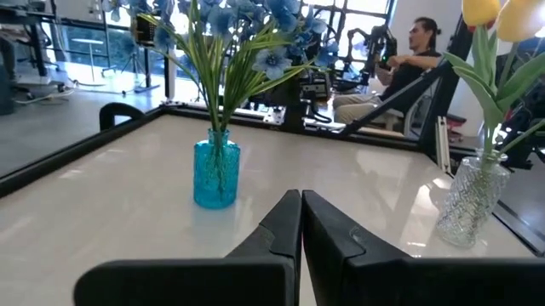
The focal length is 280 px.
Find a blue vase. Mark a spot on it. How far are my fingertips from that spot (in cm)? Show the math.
Where the fingertips would meet: pixel (300, 203), depth ≈ 11.0 cm
Blue vase: pixel (216, 150), depth ≈ 37.5 cm
Forward = object depth - fingertip depth = 37.5 - 11.0 = 26.5 cm
Right of the fingertips ≈ -9.0 cm
Down from the fingertips ≈ -2.6 cm
Distance = sqrt(forward^2 + right^2 + down^2) = sqrt(26.5^2 + (-9.0)^2 + (-2.6)^2) = 28.1 cm
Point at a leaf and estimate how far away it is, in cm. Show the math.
Position in the image: (490, 110)
Edges: (466, 72), (499, 121)
Size in pixels = sqrt((499 - 466)^2 + (121 - 72)^2) = 59 px
Real size ≈ 6.9 cm
Distance = focal length * real size / size in pixels = 280 * 6.9 / 59 = 32.7 cm
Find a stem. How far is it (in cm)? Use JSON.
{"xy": [504, 80], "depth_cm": 30.3}
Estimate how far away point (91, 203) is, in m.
0.372
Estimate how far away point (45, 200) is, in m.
0.367
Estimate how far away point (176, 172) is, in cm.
48.0
